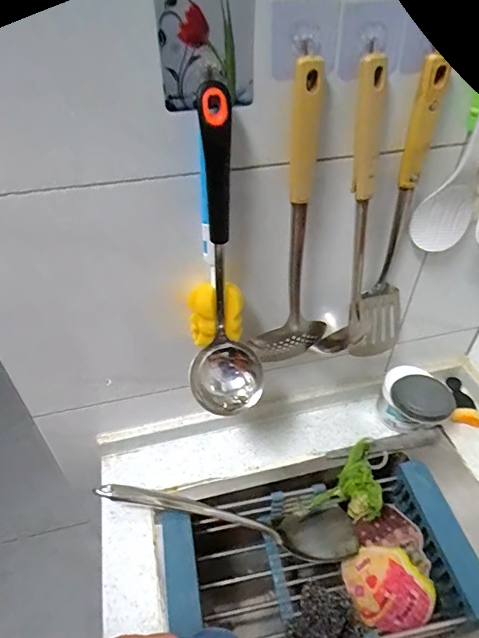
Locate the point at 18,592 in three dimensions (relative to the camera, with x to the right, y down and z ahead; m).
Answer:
(-0.652, 0.805, 1.270)

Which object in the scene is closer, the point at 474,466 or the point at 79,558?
the point at 474,466

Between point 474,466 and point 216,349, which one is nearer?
point 216,349

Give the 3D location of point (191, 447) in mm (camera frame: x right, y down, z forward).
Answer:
(-71, 190, 639)

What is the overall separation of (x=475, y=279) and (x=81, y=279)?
53.1cm

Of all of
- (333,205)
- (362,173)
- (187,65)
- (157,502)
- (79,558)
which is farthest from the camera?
(79,558)

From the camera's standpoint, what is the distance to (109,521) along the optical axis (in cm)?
55.4

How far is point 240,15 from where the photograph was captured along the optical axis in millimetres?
328

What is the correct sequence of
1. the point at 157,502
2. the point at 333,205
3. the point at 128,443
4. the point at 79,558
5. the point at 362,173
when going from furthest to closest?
the point at 79,558 > the point at 128,443 > the point at 157,502 > the point at 333,205 > the point at 362,173

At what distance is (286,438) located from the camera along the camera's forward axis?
656 mm

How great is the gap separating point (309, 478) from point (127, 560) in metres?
0.26

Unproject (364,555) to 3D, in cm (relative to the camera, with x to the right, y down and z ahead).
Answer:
(16.6, 31.5, 57.4)

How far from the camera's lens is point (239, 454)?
0.63m

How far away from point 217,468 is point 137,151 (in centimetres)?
43.2

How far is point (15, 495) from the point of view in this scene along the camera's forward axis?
1408 mm

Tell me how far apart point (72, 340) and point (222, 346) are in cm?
28.0

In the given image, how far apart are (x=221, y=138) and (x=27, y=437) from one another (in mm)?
1444

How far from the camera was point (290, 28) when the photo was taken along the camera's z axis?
1.106 ft

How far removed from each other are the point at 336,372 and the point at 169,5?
0.51 meters

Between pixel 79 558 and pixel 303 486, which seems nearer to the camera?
pixel 303 486

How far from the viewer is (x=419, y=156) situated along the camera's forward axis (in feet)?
1.41

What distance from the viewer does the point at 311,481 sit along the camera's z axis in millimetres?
615

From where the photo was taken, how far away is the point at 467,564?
1.762 feet
